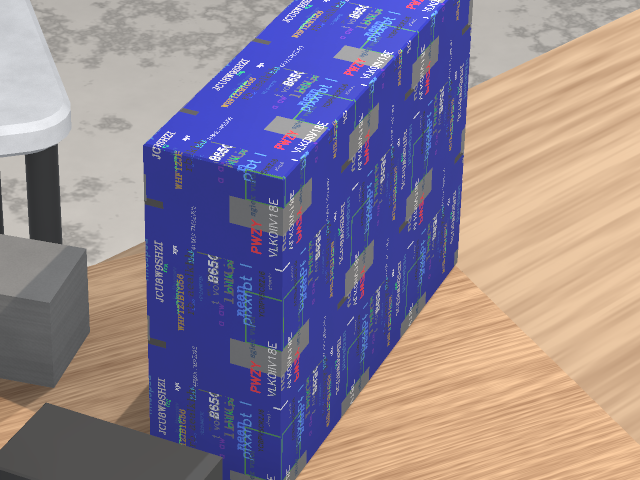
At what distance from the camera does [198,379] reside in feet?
3.191

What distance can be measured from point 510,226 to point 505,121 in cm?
10.8

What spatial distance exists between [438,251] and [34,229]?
92.9 cm

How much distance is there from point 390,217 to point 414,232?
40mm

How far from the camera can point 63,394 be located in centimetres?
104.9

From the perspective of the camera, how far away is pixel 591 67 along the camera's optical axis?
132.6 centimetres

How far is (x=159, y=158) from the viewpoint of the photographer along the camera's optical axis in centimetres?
92.3

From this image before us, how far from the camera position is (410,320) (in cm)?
109.8

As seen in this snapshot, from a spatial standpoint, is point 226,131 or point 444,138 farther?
point 444,138

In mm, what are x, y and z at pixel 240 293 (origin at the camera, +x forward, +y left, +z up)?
(940, 32, -22)

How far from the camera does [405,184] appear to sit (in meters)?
1.042

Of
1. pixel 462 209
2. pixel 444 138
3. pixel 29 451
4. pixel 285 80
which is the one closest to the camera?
pixel 29 451

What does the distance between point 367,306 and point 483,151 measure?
233mm

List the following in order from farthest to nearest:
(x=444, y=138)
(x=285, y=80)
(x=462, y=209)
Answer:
(x=462, y=209), (x=444, y=138), (x=285, y=80)

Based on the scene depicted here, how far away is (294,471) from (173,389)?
2.51 inches

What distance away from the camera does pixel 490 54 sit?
3029 millimetres

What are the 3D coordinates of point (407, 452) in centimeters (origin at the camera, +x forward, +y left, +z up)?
(101.8, -3.8, -9.3)

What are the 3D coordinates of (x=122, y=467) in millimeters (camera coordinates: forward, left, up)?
(899, 76, -87)

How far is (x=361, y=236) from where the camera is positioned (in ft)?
3.293

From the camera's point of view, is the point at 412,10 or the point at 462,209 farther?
the point at 462,209

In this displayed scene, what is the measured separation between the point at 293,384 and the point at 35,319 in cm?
13.5

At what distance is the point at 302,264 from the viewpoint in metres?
0.945
